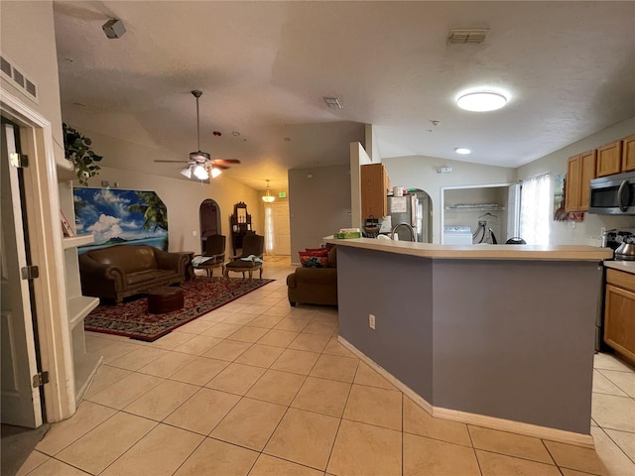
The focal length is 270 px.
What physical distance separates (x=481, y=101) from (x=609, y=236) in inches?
83.8

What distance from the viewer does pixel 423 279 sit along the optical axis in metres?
1.80

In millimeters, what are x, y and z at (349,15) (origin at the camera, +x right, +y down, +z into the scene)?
(218, -1507, 1821)

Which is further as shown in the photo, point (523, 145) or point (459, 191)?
point (459, 191)

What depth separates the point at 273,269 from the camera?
753cm

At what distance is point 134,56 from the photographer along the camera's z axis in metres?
2.74

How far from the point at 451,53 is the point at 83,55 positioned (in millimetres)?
3489

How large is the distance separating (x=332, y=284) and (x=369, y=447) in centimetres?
240

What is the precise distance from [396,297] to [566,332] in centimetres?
97

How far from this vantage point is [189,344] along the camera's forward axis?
9.63ft

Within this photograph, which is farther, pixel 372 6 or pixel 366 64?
pixel 366 64

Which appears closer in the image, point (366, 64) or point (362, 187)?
point (366, 64)

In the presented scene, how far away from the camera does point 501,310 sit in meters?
1.62

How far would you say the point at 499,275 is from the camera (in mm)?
1617

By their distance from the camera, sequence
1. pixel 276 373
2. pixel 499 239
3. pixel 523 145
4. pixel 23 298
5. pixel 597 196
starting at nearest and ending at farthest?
pixel 23 298, pixel 276 373, pixel 597 196, pixel 523 145, pixel 499 239

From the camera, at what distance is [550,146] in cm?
392

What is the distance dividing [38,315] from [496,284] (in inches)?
116

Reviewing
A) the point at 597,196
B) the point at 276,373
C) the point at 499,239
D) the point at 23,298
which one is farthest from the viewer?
the point at 499,239

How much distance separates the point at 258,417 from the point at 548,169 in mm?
5302

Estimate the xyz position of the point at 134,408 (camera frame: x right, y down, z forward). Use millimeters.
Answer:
(-1322, 1229, 1944)

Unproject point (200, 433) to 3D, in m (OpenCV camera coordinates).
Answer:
(-0.73, 1.23, 1.69)

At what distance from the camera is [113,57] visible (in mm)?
2773

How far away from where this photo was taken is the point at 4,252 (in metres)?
1.68
